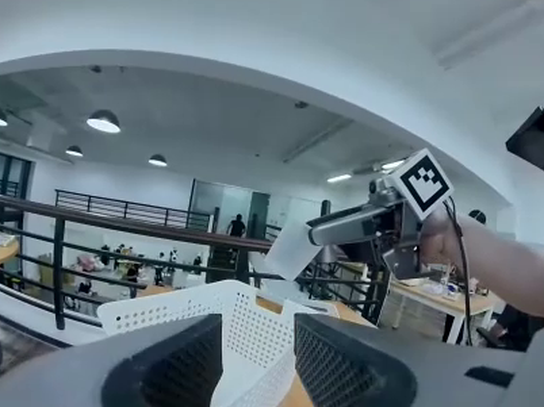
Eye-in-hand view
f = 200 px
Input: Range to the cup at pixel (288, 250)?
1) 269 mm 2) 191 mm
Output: 1
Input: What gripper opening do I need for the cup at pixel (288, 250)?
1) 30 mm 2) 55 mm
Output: 2
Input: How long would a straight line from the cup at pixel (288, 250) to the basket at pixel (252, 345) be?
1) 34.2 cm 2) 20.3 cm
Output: 1
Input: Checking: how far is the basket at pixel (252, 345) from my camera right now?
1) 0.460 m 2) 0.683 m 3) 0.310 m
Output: 1
